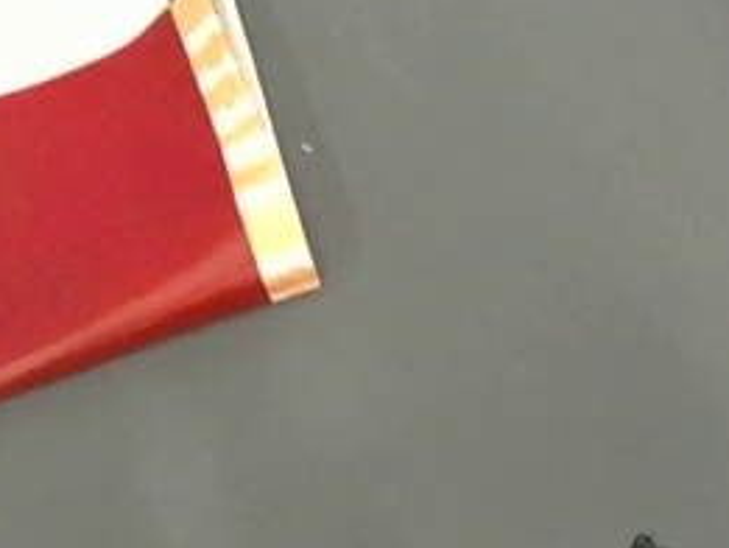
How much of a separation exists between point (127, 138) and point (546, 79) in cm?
11.2

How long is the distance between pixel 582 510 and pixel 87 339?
124 mm

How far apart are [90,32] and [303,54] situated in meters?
0.056

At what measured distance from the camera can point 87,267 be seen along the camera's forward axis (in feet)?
0.872

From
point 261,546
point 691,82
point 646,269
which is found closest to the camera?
point 261,546

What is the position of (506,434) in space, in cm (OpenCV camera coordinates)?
(3.4, 3.9, 26.3)

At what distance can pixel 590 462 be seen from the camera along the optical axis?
0.854 feet

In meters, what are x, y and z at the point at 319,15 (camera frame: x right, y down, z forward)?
(-0.013, -0.069, 0.310)

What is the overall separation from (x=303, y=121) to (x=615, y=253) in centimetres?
8.8

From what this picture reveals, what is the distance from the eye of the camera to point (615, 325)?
275 millimetres

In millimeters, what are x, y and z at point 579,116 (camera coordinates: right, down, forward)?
(56, -41, 298)

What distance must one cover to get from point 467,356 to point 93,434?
93 mm

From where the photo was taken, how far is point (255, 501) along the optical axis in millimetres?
255

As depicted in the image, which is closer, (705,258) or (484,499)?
(484,499)

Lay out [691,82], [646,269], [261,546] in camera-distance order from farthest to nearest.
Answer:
[691,82], [646,269], [261,546]

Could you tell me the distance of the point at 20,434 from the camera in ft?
0.857

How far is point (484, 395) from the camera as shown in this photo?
0.875ft

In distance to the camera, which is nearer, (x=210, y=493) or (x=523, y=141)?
(x=210, y=493)

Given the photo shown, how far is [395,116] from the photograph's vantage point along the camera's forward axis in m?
0.298

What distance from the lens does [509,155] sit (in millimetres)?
293

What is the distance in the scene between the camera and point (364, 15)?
0.310 metres

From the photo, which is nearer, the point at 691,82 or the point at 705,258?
the point at 705,258
